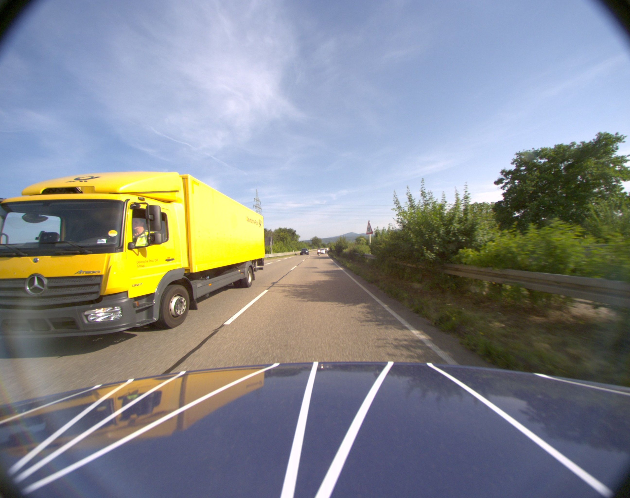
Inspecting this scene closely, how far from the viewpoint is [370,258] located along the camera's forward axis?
1460 centimetres

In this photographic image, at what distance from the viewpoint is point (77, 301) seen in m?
3.38

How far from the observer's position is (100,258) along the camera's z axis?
3440 mm

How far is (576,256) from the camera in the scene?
326 cm

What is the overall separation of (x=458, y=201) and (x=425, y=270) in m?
2.04

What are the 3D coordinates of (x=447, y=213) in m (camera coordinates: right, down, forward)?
(3.76, -1.10, 6.32)

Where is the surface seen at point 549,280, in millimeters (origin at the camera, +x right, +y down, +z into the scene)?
(3725, 466, 3530)

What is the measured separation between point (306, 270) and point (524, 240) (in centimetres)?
1379

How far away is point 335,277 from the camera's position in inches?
479

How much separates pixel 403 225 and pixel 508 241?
2574 mm

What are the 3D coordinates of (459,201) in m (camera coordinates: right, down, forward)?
(3.72, -1.30, 5.77)

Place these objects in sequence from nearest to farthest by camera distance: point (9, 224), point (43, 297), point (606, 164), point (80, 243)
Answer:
point (43, 297)
point (9, 224)
point (80, 243)
point (606, 164)

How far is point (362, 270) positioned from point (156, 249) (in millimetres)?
11479

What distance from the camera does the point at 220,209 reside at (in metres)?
6.69

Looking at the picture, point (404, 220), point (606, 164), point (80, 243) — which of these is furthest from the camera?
point (606, 164)

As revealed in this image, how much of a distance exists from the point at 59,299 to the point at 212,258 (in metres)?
2.92

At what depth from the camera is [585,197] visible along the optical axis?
25036 millimetres

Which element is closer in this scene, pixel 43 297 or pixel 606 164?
pixel 43 297

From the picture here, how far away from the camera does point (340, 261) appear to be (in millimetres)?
22656

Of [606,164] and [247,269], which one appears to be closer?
[247,269]

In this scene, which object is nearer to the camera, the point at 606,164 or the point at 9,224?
the point at 9,224

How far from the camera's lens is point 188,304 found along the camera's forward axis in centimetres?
504

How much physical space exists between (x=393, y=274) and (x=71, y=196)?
933 cm
